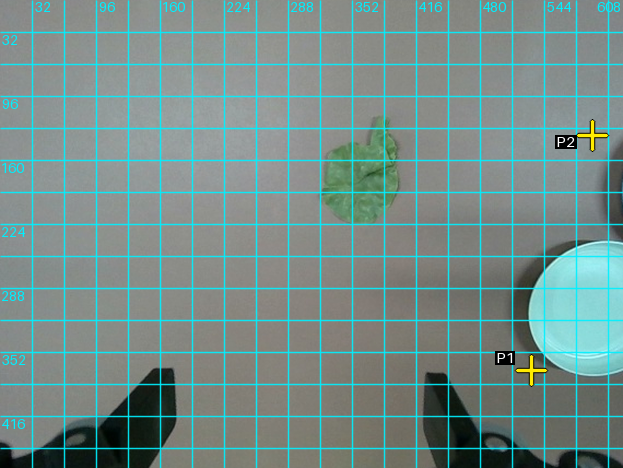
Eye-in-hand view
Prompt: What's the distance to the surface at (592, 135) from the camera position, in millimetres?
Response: 573

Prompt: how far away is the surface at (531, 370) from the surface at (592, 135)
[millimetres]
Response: 354

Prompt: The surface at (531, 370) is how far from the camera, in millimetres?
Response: 628

